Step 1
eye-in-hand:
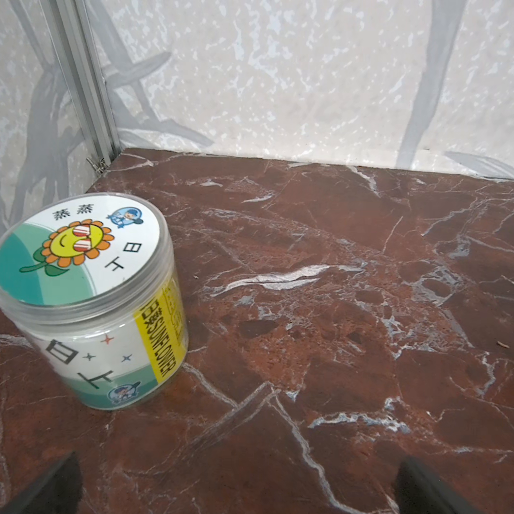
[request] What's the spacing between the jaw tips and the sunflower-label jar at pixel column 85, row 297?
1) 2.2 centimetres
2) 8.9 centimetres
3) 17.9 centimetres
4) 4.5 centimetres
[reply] 2
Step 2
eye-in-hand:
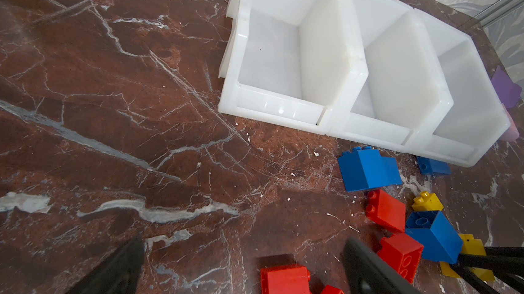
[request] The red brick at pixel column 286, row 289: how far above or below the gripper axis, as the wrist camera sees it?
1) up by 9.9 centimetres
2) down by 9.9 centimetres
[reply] 2
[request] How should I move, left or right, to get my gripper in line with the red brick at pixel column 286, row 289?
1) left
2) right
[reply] 2
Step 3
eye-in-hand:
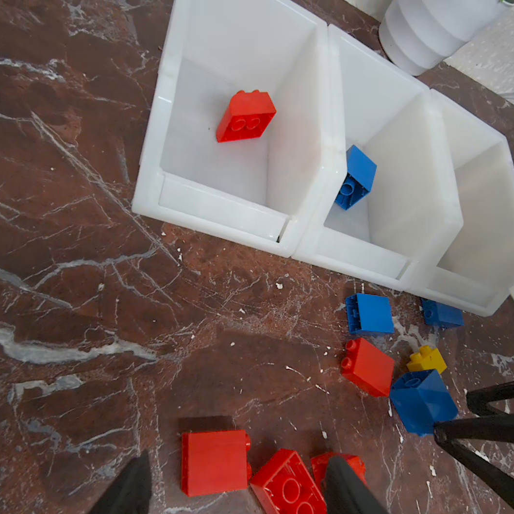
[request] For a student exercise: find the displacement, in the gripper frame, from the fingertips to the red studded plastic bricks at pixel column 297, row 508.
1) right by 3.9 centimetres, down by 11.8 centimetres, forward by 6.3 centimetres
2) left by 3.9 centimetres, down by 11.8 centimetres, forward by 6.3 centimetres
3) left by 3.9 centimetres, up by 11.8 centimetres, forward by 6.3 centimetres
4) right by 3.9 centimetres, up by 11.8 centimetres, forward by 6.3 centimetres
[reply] 1
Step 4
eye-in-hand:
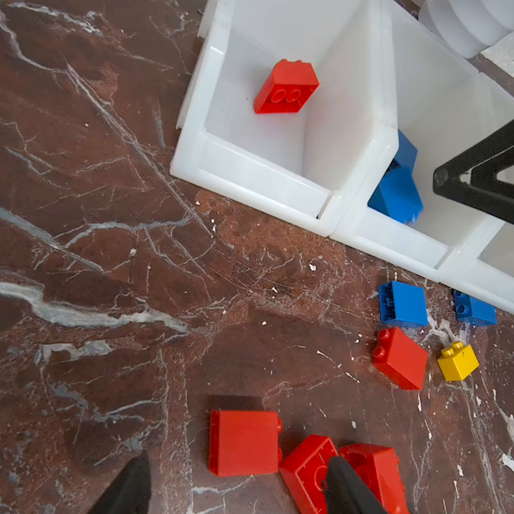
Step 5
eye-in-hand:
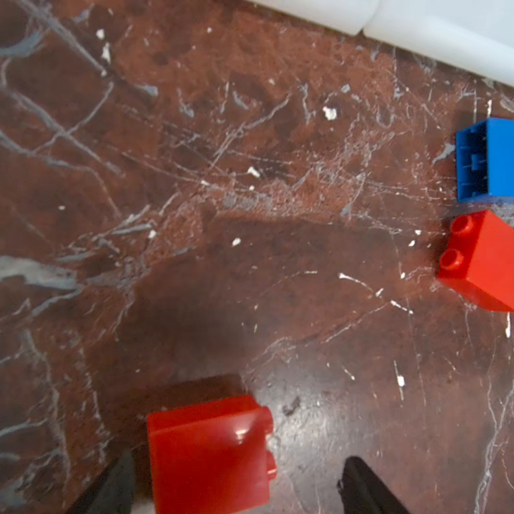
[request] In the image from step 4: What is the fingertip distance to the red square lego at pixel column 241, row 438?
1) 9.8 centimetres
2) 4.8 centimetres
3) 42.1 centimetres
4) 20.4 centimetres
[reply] 1
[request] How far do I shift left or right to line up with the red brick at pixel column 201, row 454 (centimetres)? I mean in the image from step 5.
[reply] Left by 1.1 centimetres
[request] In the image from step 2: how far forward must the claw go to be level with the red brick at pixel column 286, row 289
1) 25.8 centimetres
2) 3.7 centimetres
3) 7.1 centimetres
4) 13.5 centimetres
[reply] 2
